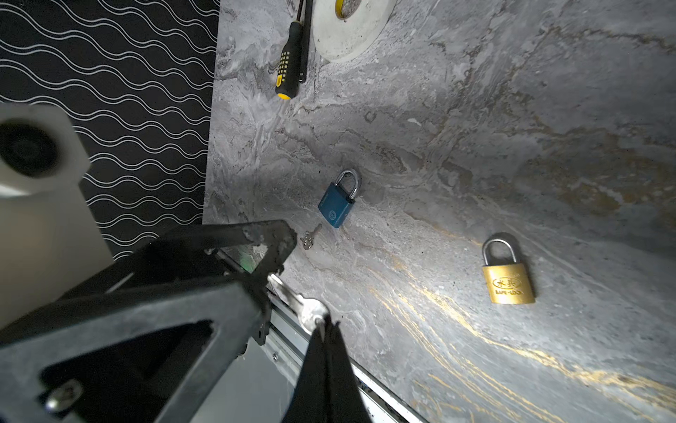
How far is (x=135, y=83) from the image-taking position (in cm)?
51.3

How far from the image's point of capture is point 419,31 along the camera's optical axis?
21.6 cm

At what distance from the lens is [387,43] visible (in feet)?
0.78

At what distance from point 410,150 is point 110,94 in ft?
2.00

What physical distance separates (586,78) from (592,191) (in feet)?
0.21

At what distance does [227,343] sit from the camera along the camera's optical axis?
7.2 centimetres

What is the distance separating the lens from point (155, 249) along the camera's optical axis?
136 millimetres

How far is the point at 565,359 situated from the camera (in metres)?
0.15

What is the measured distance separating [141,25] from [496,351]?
77.1 cm

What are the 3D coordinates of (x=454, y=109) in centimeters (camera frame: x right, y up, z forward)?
(10.5, 7.4, 19.4)

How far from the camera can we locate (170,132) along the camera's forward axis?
573 millimetres

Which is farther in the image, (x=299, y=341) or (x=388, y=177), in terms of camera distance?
(x=299, y=341)

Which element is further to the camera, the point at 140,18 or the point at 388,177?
the point at 140,18

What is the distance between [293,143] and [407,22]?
0.623ft

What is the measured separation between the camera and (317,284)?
304 mm

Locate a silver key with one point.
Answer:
(309, 307)

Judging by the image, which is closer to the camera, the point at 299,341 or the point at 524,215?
the point at 524,215

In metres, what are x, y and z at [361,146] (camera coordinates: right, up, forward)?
(0.038, 0.061, 0.259)
